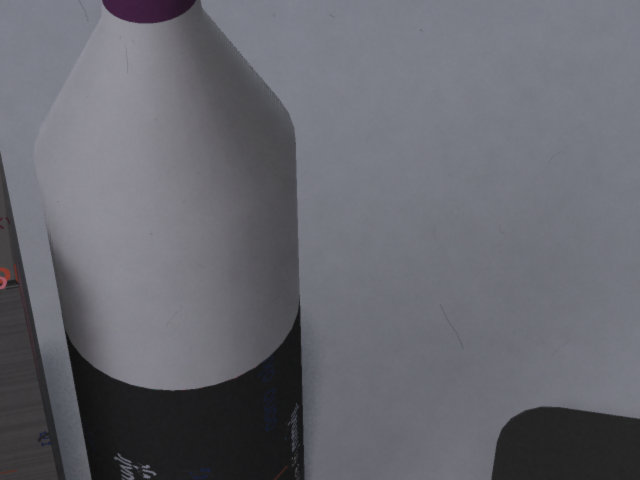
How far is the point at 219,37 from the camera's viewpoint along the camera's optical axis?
20.73 inches

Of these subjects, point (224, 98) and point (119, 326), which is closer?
point (224, 98)

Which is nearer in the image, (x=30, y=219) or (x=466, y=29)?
(x=30, y=219)

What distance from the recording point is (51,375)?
78.8 cm

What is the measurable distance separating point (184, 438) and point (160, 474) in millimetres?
25

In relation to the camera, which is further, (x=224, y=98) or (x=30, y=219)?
(x=30, y=219)

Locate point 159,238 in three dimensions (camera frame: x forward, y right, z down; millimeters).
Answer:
(527, -51, 0)

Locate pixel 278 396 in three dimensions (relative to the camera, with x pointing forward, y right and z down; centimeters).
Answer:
(61.4, -1.5, 5.8)

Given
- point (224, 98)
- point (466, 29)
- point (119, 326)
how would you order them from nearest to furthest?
point (224, 98), point (119, 326), point (466, 29)

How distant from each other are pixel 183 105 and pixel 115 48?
2.7 centimetres

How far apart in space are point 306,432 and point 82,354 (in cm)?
19.4

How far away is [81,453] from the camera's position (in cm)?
75.6

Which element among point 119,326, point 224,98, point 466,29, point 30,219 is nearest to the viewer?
point 224,98

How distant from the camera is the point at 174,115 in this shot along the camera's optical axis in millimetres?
515

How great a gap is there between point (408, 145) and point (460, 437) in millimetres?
199

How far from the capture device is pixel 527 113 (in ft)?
3.006

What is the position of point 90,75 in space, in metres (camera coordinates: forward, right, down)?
(0.521, -0.072, -0.052)

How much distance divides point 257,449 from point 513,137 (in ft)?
1.104

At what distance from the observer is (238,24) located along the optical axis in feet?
3.193

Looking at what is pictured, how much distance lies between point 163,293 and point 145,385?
0.165 feet

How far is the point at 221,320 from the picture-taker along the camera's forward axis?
1.843 feet

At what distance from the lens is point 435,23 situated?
97.2 centimetres

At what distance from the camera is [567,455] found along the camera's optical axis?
0.740 m
